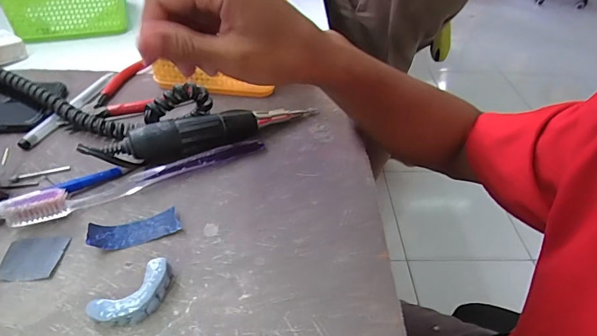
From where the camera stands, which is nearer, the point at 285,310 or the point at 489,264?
the point at 285,310

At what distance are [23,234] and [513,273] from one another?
1.179 m

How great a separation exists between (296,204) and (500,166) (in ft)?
0.630

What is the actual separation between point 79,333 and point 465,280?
1105 mm

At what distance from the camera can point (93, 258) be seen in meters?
0.248

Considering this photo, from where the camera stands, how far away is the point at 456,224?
4.079ft

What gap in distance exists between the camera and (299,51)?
25.2 centimetres

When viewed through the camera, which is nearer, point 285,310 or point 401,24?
point 285,310

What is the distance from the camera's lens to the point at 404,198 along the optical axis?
4.156 ft

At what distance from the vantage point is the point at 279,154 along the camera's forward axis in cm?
33.3

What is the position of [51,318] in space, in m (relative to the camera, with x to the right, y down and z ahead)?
(-0.142, 0.086, 0.218)

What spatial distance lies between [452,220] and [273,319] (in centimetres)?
114.9

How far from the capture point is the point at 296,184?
1.007ft

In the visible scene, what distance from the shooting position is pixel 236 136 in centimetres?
32.9

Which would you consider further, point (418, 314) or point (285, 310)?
point (418, 314)

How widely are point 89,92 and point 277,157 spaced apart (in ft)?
0.668

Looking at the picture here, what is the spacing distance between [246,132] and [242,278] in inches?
5.41

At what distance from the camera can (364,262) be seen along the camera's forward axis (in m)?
0.254

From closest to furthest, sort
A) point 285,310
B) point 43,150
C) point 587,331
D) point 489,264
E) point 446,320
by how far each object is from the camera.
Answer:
point 285,310
point 587,331
point 43,150
point 446,320
point 489,264

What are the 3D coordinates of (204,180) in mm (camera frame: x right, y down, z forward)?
(-75, 10, 305)

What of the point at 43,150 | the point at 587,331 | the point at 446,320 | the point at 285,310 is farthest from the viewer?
the point at 446,320

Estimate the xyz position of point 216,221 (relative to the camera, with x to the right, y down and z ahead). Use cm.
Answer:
(-6.0, 3.8, 27.6)

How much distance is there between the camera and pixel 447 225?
1245 millimetres
